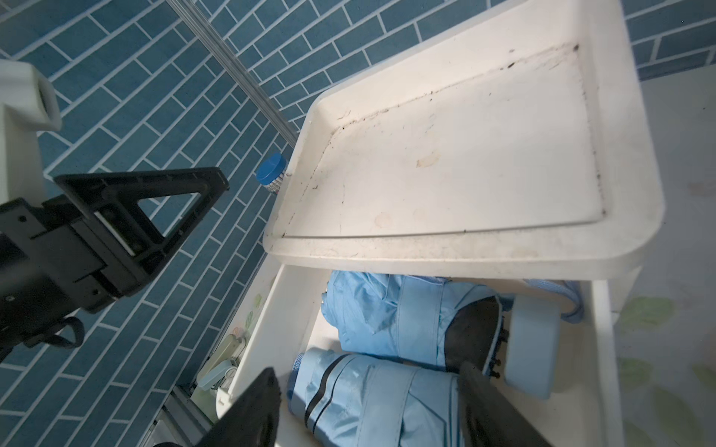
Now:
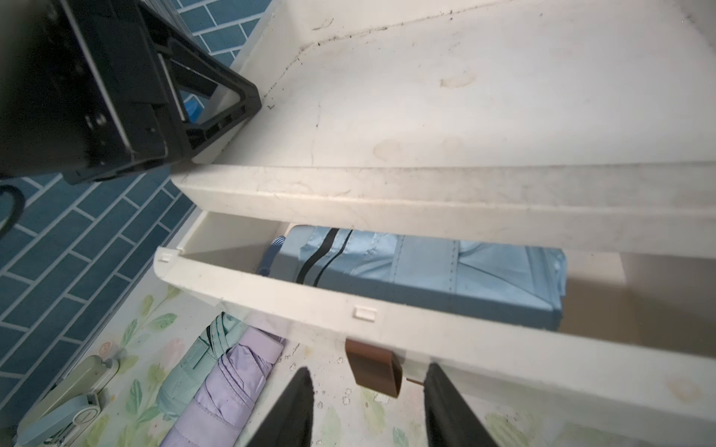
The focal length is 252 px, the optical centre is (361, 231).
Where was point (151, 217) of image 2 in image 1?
[253, 238]
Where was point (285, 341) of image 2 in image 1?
hidden
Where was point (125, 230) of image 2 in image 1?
[238, 249]
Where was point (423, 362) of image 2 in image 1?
moved
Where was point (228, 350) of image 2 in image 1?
hidden
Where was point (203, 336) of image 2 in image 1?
hidden
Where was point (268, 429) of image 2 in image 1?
on the gripper
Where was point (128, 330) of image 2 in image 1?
[248, 319]
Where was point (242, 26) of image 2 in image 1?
[302, 84]
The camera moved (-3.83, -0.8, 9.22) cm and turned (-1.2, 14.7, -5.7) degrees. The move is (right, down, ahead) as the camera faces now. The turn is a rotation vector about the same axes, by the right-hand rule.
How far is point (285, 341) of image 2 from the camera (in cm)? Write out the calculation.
In image 1: hidden, so can't triangulate
Depth: about 34.5 cm
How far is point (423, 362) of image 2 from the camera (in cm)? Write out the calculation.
In image 1: it moved, so can't triangulate
Depth: about 9.1 cm
